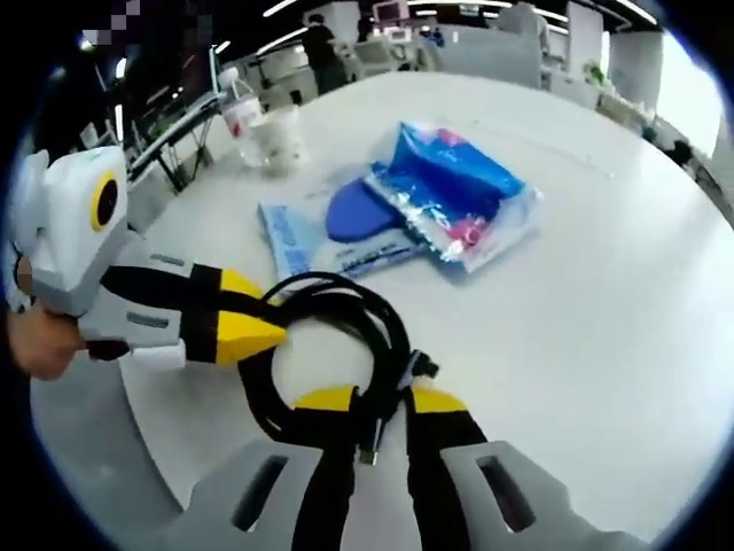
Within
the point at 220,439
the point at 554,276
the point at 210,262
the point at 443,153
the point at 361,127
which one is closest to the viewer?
the point at 220,439

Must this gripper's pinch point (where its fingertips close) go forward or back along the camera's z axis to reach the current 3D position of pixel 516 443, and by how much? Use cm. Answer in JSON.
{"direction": "back", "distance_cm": 3.3}

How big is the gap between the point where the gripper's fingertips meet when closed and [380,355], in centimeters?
1.7

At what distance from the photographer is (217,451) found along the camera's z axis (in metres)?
0.110

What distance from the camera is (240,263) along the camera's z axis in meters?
0.204

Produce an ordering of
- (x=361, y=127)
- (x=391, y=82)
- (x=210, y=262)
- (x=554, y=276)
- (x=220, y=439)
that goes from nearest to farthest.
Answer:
(x=220, y=439) → (x=554, y=276) → (x=210, y=262) → (x=361, y=127) → (x=391, y=82)

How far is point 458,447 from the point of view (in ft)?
0.198

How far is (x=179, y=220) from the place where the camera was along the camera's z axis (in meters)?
0.301

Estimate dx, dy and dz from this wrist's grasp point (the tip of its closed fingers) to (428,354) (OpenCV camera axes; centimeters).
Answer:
(1.8, -1.3, 0.7)

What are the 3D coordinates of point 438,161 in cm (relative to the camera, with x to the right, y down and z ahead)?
(4.7, -9.1, 16.7)

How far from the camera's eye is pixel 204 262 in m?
0.219

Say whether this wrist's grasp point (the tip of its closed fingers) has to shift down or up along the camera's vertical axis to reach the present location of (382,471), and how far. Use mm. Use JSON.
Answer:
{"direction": "down", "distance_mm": 46}

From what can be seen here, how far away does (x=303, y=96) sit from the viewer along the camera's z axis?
3.211m

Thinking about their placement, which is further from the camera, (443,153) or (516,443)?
(443,153)

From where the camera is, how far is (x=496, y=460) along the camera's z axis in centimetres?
5.0

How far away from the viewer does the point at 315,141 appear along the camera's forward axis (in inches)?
13.31

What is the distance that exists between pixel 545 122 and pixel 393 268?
45.4cm

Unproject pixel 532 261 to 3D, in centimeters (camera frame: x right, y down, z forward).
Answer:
(11.6, -1.4, 15.6)

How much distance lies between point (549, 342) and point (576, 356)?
24mm

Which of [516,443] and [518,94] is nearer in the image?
[516,443]

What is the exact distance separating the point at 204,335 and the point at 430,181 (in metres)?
0.186

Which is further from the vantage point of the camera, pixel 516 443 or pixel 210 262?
pixel 210 262

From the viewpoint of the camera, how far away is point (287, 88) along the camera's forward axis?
3107mm

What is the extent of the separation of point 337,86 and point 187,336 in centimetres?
360.5

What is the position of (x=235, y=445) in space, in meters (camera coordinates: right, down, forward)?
(-0.094, 0.110, 0.113)

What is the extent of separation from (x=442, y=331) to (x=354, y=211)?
119 millimetres

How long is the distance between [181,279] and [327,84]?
354.2cm
